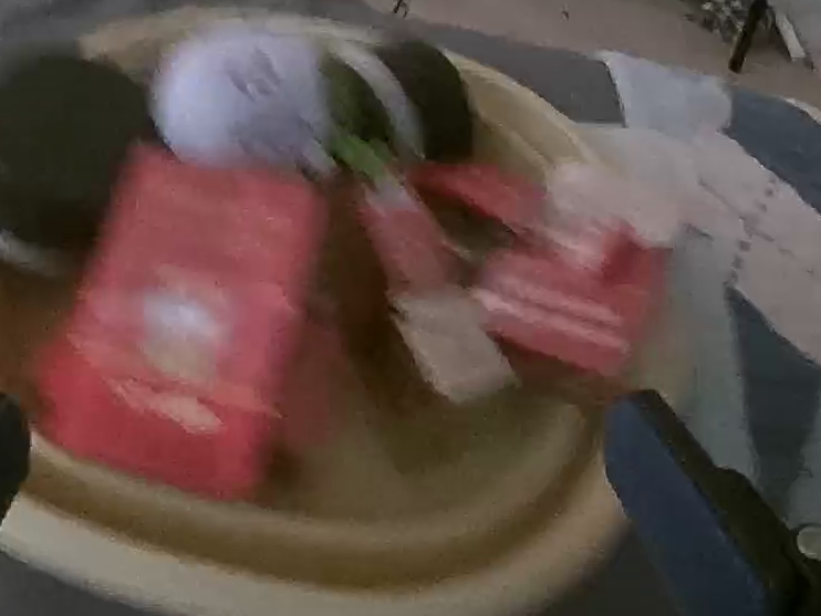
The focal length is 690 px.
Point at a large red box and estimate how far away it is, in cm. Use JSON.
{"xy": [176, 374], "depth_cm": 16.8}
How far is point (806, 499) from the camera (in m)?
0.193
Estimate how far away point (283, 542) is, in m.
0.160
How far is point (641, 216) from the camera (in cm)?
21.2
